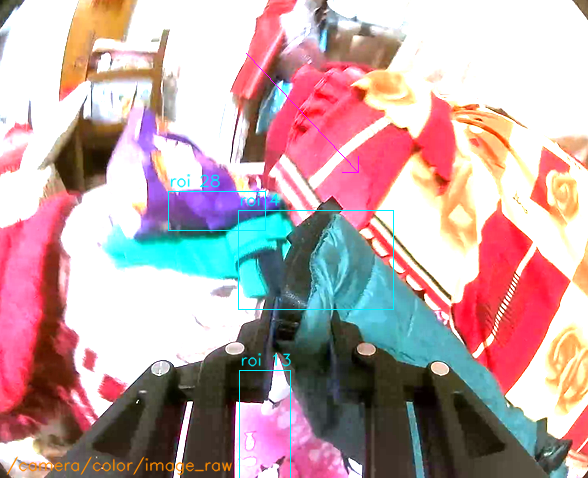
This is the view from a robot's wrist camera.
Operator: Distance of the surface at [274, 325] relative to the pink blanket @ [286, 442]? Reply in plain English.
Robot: They're about 19.5 cm apart.
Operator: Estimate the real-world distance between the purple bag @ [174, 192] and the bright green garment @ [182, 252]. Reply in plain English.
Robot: My estimate is 6.4 cm.
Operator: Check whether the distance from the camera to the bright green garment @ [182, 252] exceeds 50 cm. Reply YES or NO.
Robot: NO
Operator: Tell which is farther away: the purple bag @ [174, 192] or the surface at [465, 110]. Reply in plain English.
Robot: The surface at [465, 110] is deeper.
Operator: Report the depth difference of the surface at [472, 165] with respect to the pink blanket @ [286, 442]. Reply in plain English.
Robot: 11.5 cm, approximately.
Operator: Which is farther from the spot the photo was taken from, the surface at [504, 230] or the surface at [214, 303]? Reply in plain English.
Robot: The surface at [504, 230], it's more distant.
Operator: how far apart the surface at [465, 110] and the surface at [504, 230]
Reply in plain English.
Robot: That's roughly 32.8 cm.
